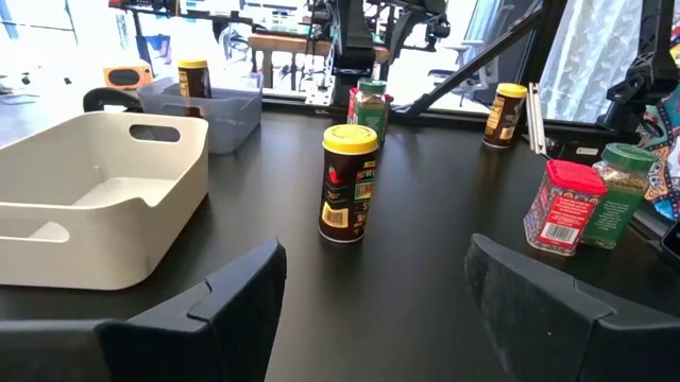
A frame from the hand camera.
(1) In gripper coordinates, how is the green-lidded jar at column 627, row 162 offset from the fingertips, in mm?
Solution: right 274 millimetres, down 31 millimetres and forward 237 millimetres
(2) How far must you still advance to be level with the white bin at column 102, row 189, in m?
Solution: 0.290 metres
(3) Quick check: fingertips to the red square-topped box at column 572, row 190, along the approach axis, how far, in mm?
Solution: 218 millimetres
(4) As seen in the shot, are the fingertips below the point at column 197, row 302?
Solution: no
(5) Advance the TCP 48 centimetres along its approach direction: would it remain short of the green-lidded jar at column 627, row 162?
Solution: no
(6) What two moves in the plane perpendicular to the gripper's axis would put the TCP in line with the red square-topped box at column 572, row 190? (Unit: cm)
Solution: right 21.2 centimetres and down 5.4 centimetres
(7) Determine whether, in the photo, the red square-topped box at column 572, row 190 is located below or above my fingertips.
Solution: above
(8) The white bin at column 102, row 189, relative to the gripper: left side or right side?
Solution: left
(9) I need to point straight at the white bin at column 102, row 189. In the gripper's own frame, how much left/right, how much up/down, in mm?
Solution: left 301 millimetres and down 79 millimetres
